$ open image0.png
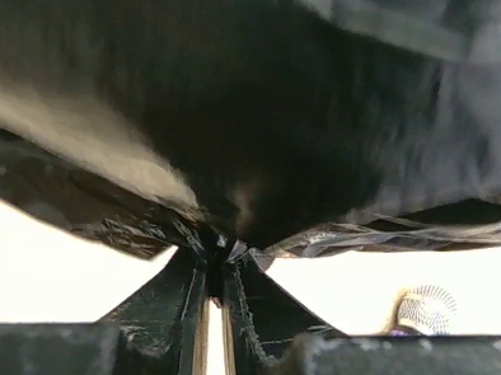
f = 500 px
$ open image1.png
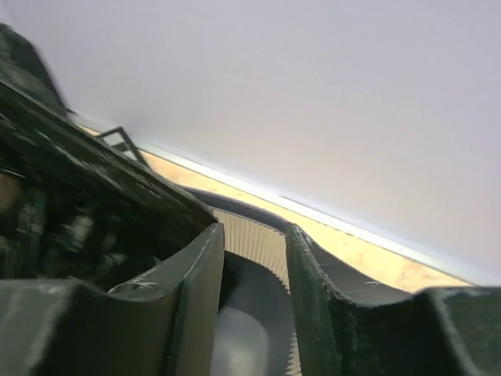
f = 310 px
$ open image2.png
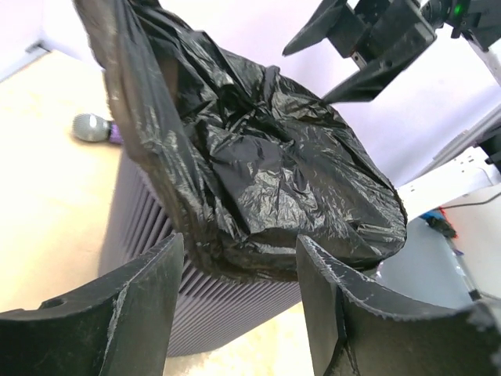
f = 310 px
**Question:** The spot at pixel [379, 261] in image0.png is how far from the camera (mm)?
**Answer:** Approximately 473 millimeters.

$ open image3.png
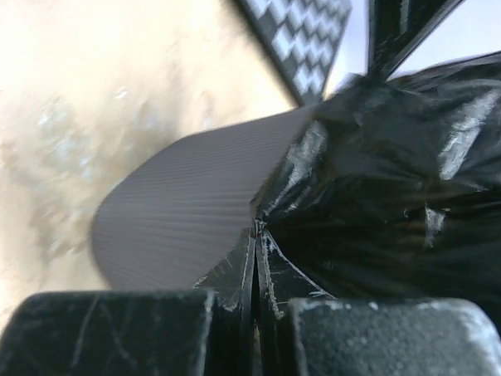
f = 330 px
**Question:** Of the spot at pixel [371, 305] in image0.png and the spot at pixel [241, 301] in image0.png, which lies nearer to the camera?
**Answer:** The closer one is the spot at pixel [241, 301] in image0.png.

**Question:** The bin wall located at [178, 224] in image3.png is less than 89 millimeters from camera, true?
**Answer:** no

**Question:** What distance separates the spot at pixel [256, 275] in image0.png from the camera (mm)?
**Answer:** Approximately 106 millimeters.

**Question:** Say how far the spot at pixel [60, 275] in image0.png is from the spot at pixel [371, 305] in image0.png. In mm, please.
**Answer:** Just about 277 millimeters.

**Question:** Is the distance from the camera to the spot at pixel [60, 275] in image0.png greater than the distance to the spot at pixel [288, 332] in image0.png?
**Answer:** yes

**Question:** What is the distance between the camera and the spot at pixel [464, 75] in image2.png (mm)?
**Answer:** 722 millimeters, roughly.

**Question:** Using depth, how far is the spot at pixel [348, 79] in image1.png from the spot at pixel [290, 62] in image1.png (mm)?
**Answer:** Estimated: 89 millimeters.

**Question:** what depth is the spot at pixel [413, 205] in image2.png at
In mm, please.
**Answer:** Estimated at 568 millimeters.

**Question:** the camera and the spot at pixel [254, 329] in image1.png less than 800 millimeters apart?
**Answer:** yes

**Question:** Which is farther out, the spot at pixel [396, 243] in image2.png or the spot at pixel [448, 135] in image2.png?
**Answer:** The spot at pixel [448, 135] in image2.png is the more distant one.

